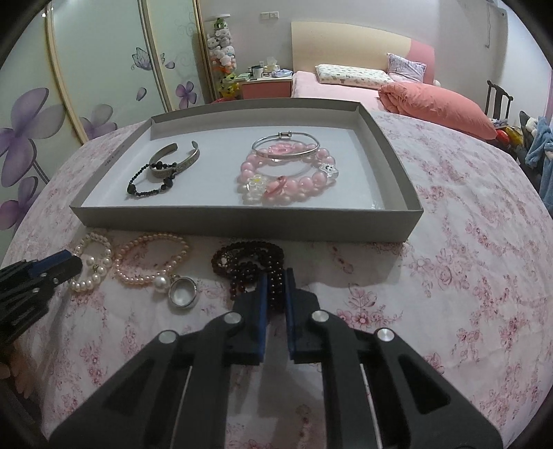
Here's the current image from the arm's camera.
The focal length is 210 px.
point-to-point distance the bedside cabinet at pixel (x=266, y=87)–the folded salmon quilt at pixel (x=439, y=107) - 138.9 cm
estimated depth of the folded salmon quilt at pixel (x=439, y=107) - 70.9 cm
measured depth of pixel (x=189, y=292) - 12.5 cm
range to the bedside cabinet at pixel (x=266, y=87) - 156.7 cm
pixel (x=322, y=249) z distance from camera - 14.0 cm
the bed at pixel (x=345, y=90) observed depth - 123.4 cm
